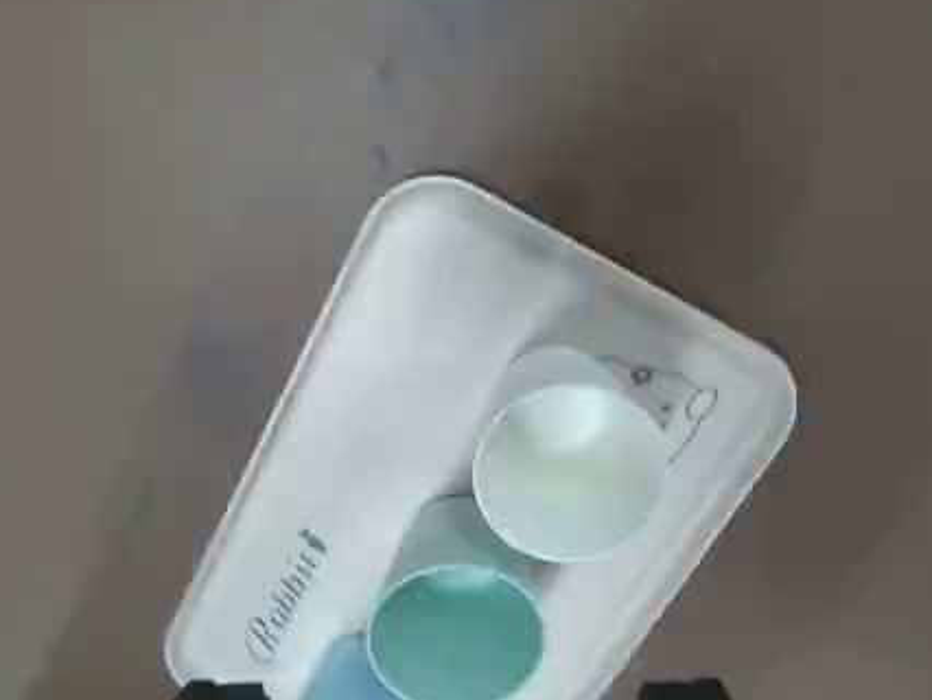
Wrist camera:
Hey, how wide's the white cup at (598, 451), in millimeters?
80 mm
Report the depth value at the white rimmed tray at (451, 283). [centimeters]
38.1 cm
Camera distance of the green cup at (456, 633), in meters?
0.401 m
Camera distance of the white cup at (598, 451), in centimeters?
37.2 cm
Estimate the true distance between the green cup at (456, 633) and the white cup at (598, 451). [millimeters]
112 mm
